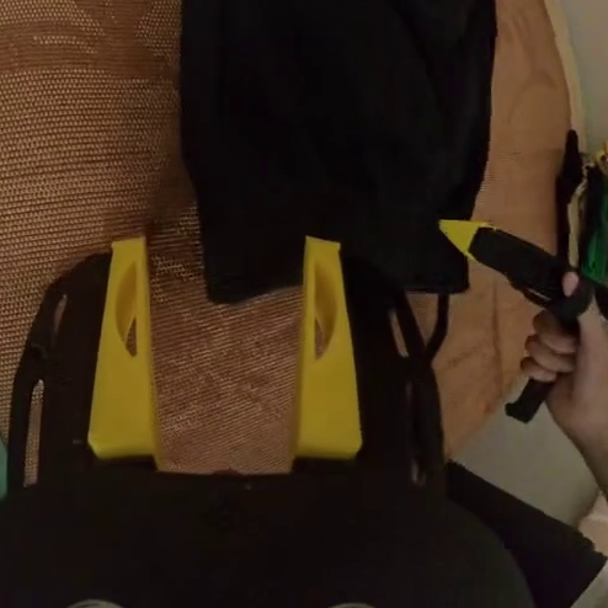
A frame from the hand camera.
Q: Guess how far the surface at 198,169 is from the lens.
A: 161 millimetres.
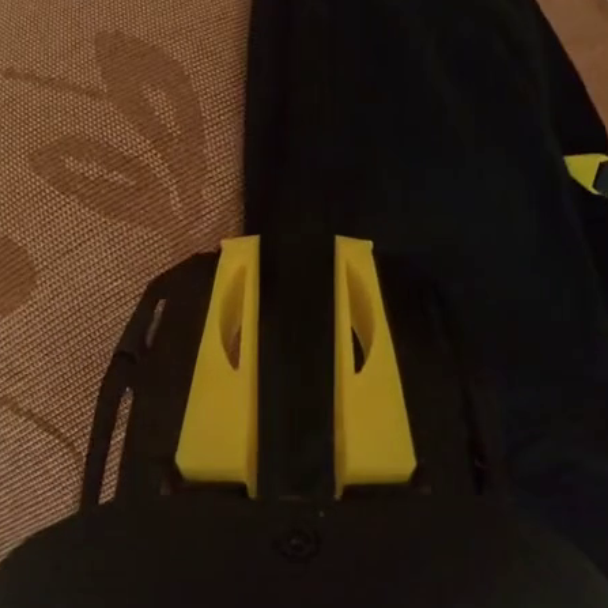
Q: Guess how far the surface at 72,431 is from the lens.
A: 173 millimetres.
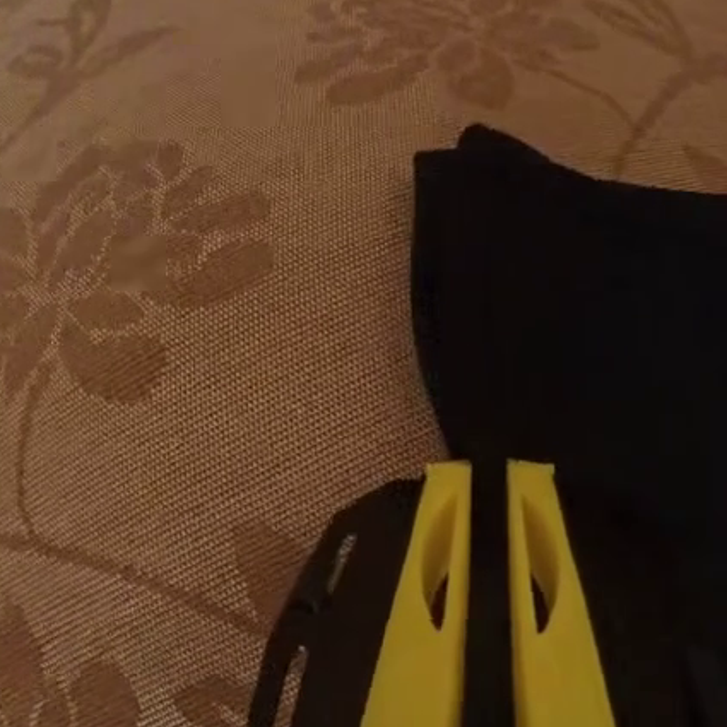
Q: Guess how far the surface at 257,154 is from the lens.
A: 230 millimetres.
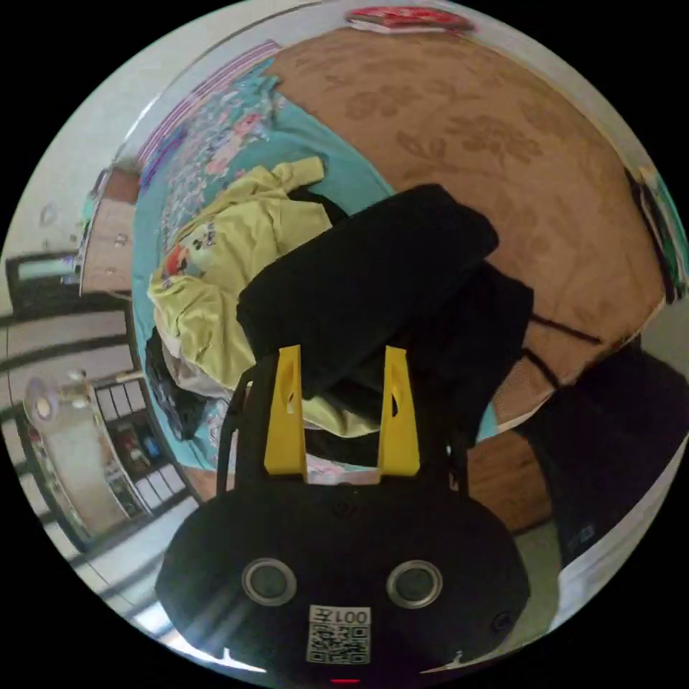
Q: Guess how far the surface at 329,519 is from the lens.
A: 43 millimetres.
